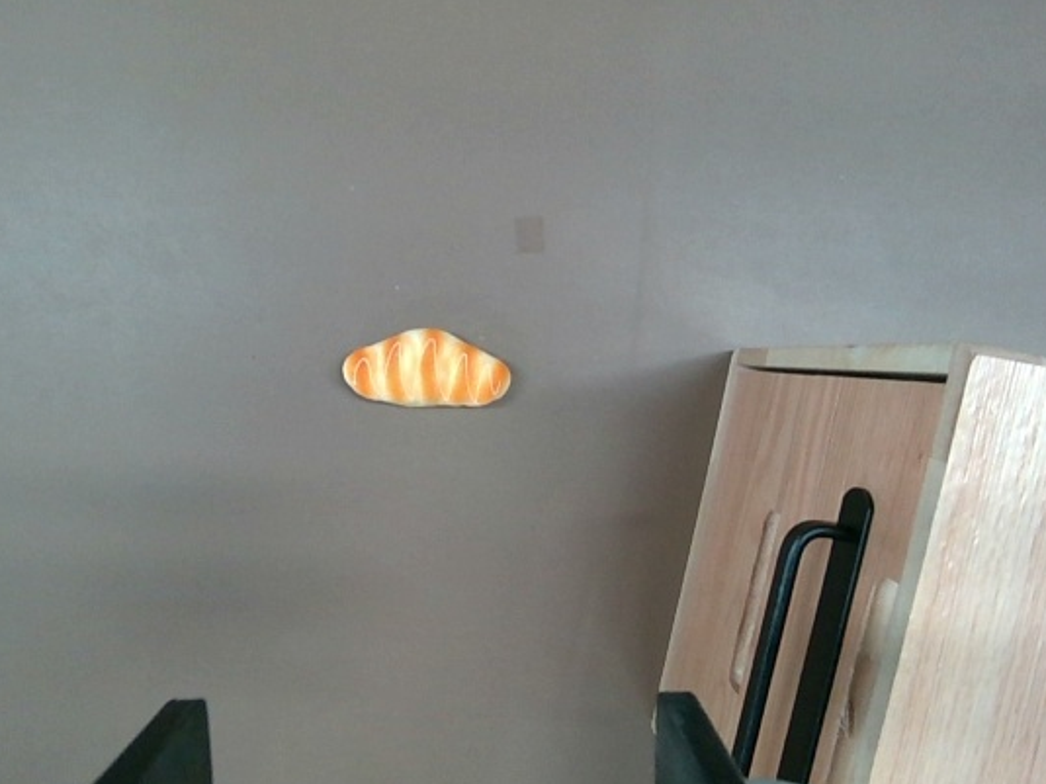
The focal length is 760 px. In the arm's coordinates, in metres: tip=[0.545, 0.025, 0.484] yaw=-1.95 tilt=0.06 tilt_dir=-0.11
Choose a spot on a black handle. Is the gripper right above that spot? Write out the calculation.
Black handle: pixel (851, 530)
Spot straight below the gripper: (476, 427)
Offset right in the image ≈ 0.197 m
Offset up in the image ≈ -0.027 m
Image right, in the arm's axes = (cos(yaw), sin(yaw)) = (cos(-1.95), sin(-1.95)) = (-0.370, -0.929)
Image up, in the arm's axes = (-sin(yaw), cos(yaw)) = (0.929, -0.370)
Move = offset right × image right + offset up × image up = 0.197 × (-0.370, -0.929) + (-0.027) × (0.929, -0.370) = (-0.098, -0.173) m
Target = tip + move = (0.545, 0.025) + (-0.098, -0.173) = (0.447, -0.148) m
Length of the move = √((-0.098)² + (-0.173)²) = 0.199 m
Lined up (within 0.02 m)? 0.199 ≥ 0.02, so no
